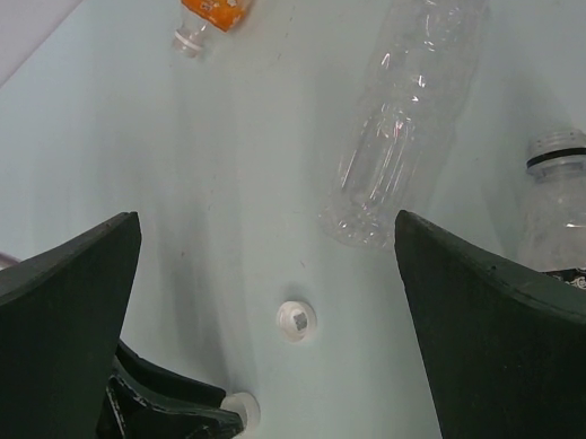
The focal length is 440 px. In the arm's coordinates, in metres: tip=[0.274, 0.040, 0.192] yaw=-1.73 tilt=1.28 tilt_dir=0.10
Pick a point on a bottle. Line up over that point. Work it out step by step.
Bottle: pixel (423, 63)
Where the gripper would land: (448, 259)
Error right in the picture: about 0.002 m
Error up in the picture: about 0.135 m
Picture right, in the arm's axes = (cos(yaw), sin(yaw)) = (cos(-1.73), sin(-1.73)) = (-0.159, -0.987)
Picture up, in the arm's axes = (-sin(yaw), cos(yaw)) = (0.987, -0.159)
Move = error right * picture right + error up * picture up = 0.002 * (-0.159, -0.987) + 0.135 * (0.987, -0.159) = (0.133, -0.023) m
Goal = tip + move = (0.274, 0.040) + (0.133, -0.023) = (0.407, 0.017) m
Distance to move = sqrt(0.133^2 + (-0.023)^2) = 0.135 m
Lined up before the move (within 0.02 m)? 0.135 >= 0.02, so no
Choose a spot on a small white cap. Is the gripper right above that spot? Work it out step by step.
Small white cap: pixel (295, 315)
Where the gripper would land: (448, 259)
Error right in the picture: about -0.120 m
Error up in the picture: about -0.034 m
Picture right, in the arm's axes = (cos(yaw), sin(yaw)) = (cos(-1.73), sin(-1.73)) = (-0.159, -0.987)
Picture up, in the arm's axes = (-sin(yaw), cos(yaw)) = (0.987, -0.159)
Move = error right * picture right + error up * picture up = -0.120 * (-0.159, -0.987) + (-0.034) * (0.987, -0.159) = (-0.014, 0.124) m
Goal = tip + move = (0.274, 0.040) + (-0.014, 0.124) = (0.260, 0.164) m
Distance to move = sqrt((-0.014)^2 + 0.124^2) = 0.125 m
Lined up (within 0.02 m)? 0.125 >= 0.02, so no
